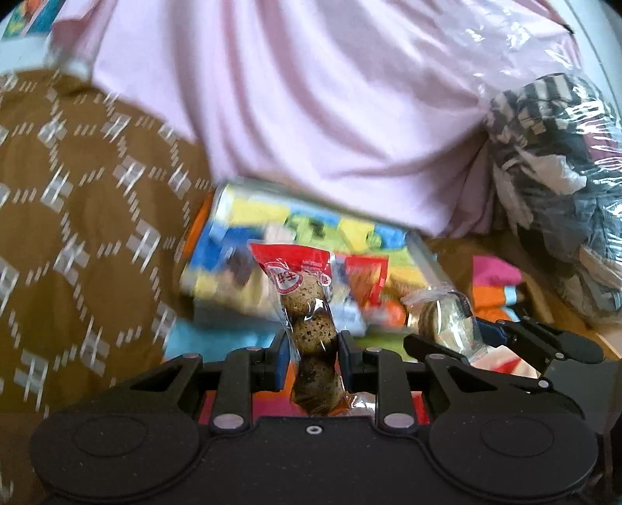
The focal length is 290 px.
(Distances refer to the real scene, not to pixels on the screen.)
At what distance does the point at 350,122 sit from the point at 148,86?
320mm

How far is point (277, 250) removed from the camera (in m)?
0.16

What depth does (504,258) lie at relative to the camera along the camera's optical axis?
1.812ft

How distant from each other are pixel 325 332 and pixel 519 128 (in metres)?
0.46

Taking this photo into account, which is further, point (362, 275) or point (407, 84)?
point (407, 84)

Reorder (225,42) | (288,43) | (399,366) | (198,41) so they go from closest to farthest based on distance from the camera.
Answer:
(399,366) < (198,41) < (225,42) < (288,43)

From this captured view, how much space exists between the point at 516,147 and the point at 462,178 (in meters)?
0.20

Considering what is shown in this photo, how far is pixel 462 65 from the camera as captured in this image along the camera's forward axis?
0.42 metres

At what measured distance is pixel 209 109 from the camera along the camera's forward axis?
1.124 ft

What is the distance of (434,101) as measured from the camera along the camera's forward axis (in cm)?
47.3

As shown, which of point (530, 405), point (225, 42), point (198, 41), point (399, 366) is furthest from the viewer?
point (225, 42)

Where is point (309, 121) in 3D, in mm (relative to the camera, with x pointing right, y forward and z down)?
(-7, 418, -232)

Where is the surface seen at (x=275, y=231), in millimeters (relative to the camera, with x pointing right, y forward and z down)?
(-48, 355, -45)

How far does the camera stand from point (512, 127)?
1.163ft

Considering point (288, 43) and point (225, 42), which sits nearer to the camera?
point (225, 42)

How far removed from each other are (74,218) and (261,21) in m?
0.40

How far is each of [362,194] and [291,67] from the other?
244mm

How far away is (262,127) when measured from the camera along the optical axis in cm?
38.3

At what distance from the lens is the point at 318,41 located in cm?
36.0

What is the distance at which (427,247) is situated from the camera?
20.30 inches

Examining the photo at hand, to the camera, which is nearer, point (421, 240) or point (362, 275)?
point (362, 275)

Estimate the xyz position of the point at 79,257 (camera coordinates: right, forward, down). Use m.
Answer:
(-0.184, 0.173, -0.008)

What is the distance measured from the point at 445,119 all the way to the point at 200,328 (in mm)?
565
